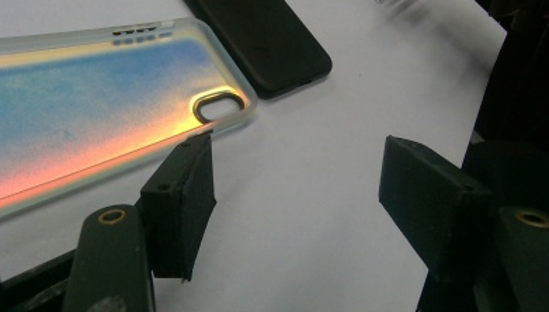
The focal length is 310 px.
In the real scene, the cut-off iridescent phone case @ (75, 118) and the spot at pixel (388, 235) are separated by 7.2 inches, point to point.
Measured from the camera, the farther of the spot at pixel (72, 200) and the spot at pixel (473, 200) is the spot at pixel (72, 200).
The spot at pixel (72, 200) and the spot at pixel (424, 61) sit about 12.9 inches from each other.
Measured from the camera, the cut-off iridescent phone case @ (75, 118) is 5.4 inches away.
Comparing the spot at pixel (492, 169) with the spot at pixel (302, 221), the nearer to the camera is the spot at pixel (302, 221).
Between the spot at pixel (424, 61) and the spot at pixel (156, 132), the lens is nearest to the spot at pixel (156, 132).
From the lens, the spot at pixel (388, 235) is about 7.4 inches away.
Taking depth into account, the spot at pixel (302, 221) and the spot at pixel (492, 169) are 8.9 inches apart.
